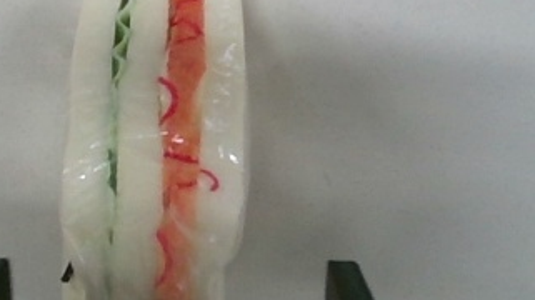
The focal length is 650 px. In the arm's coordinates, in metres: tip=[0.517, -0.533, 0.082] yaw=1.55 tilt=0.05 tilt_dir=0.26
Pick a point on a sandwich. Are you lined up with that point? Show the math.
Sandwich: at (159, 197)
Going straight down, the gripper lands at: (173, 278)
Offset right in the picture ≈ -0.002 m
Offset up in the picture ≈ 0.022 m
Picture right, in the arm's axes = (cos(yaw), sin(yaw)) = (cos(1.55), sin(1.55)) = (0.021, 1.000)
Picture up, in the arm's axes = (-sin(yaw), cos(yaw)) = (-1.000, 0.021)
Move = offset right * picture right + offset up * picture up = -0.002 * (0.021, 1.000) + 0.022 * (-1.000, 0.021) = (-0.022, -0.002) m
Target = tip + move = (0.517, -0.533) + (-0.022, -0.002) = (0.495, -0.535) m
Distance to move = sqrt((-0.022)^2 + (-0.002)^2) = 0.022 m
Lined up (within 0.02 m)? 0.022 >= 0.02, so no
